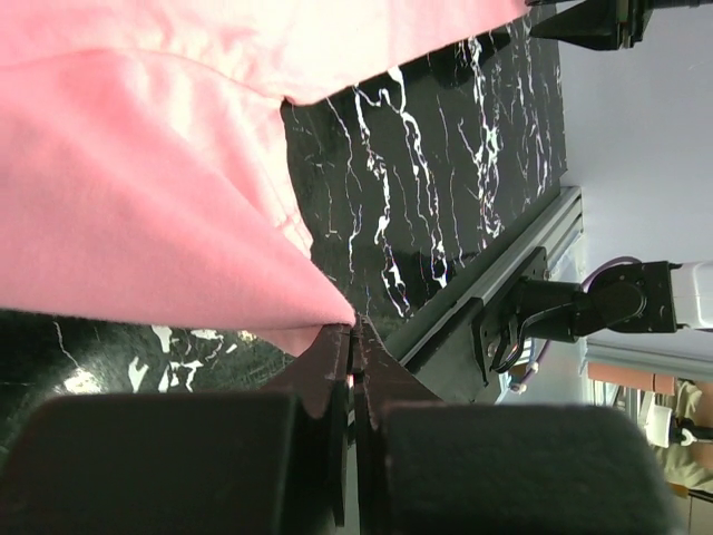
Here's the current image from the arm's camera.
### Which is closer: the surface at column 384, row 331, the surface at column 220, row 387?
the surface at column 220, row 387

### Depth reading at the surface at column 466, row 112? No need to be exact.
38 cm

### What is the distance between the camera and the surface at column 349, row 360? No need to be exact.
10 cm

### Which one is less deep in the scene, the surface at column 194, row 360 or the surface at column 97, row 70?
the surface at column 97, row 70

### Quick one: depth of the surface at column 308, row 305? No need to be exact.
14 cm

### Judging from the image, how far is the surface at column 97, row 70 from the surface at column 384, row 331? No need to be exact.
22 cm

